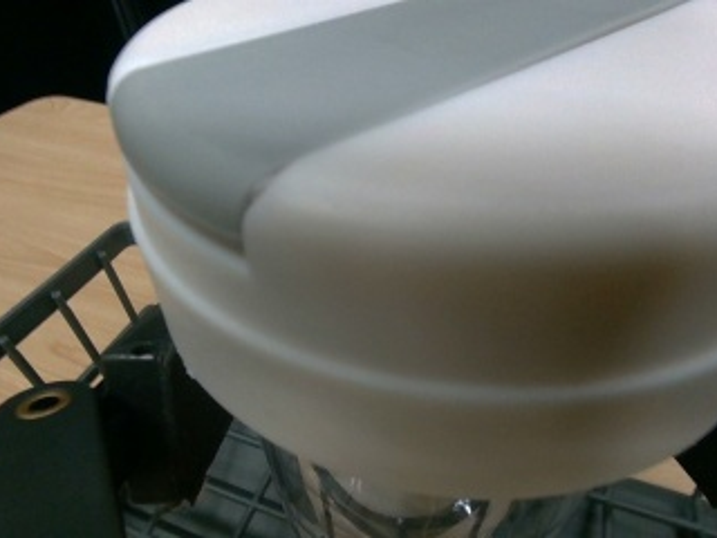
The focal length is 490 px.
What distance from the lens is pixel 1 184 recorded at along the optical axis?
38.8cm

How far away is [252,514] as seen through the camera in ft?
0.618

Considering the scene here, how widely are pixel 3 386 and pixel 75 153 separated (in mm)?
239

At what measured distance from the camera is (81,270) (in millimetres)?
163

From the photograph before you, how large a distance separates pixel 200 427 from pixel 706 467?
0.079 meters

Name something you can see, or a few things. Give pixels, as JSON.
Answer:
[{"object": "lid", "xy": [489, 225]}]

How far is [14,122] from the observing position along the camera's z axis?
0.469 meters

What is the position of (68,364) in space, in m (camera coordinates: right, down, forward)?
(-0.151, 0.050, 0.260)

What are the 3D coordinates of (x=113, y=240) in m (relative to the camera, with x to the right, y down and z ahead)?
(-0.085, -0.010, 0.173)

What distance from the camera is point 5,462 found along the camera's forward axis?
0.183ft

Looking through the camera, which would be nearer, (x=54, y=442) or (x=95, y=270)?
(x=54, y=442)

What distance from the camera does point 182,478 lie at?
7.4cm

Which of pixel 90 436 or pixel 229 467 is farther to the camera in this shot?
pixel 229 467

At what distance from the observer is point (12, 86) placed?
0.950m

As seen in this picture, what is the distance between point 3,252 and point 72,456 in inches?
13.31

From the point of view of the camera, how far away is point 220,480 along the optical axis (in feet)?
0.652

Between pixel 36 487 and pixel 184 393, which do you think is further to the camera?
pixel 184 393

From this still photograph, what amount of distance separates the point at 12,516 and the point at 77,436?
11 mm
